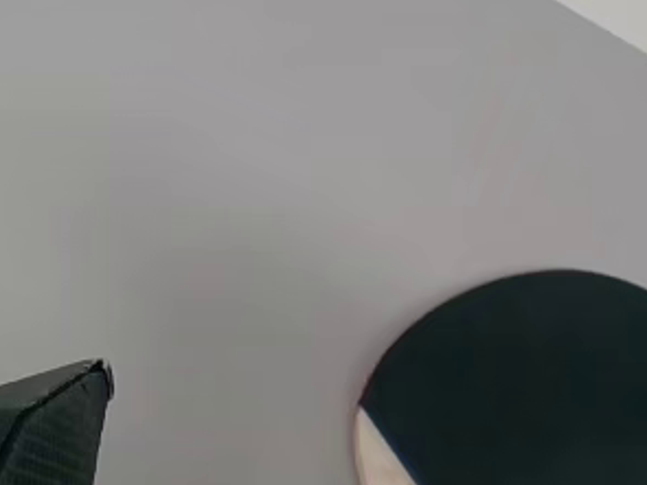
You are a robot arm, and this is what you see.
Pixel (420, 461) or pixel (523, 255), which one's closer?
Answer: pixel (420, 461)
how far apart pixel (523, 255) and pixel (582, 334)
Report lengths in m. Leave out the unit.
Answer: 0.053
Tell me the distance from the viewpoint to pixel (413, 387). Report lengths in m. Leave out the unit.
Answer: 0.282
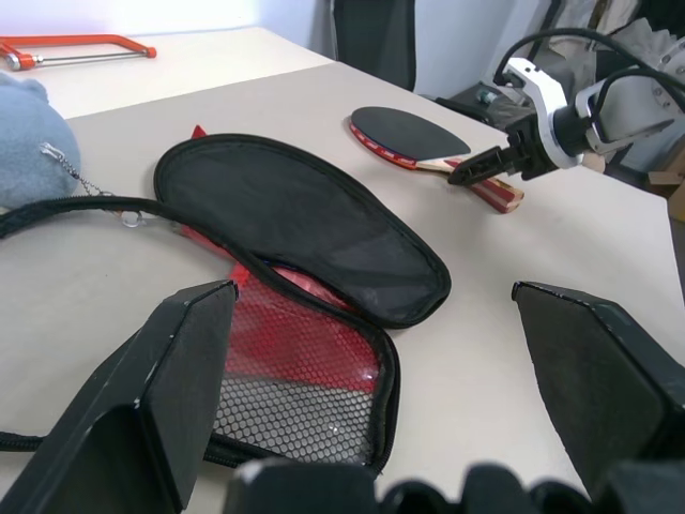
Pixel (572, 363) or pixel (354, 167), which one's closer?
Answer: pixel (572, 363)
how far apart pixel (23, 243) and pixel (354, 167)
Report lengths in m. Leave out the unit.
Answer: 0.305
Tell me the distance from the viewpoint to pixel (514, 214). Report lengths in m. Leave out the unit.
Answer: 0.450
